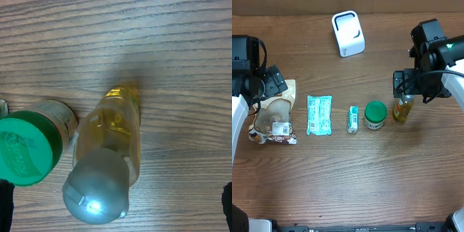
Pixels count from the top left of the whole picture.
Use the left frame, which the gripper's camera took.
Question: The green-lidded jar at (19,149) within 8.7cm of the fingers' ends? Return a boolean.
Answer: false

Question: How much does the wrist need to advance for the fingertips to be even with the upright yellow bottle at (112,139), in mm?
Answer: About 31mm.

